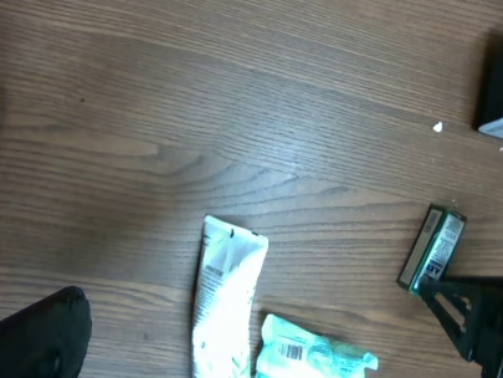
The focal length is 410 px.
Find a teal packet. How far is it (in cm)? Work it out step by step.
Pixel: (312, 363)
Endpoints: (261, 352), (369, 352)
Apparent size = 369 − 261 = 108 px
Physical size ≈ 10.1 cm
Depth = focal length × physical size / apparent size = 410 × 10.1 / 108 = 38.3 cm
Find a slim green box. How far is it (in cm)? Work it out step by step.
Pixel: (434, 249)
Endpoints: (414, 293), (451, 210)
Apparent size = √((451 − 414)² + (293 − 210)²) = 91 px
Physical size ≈ 9.3 cm
Depth = focal length × physical size / apparent size = 410 × 9.3 / 91 = 41.9 cm
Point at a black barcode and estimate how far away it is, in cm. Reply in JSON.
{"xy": [290, 351], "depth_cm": 35.8}
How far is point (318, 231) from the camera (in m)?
0.40
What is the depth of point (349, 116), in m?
0.41
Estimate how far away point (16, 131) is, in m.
0.33
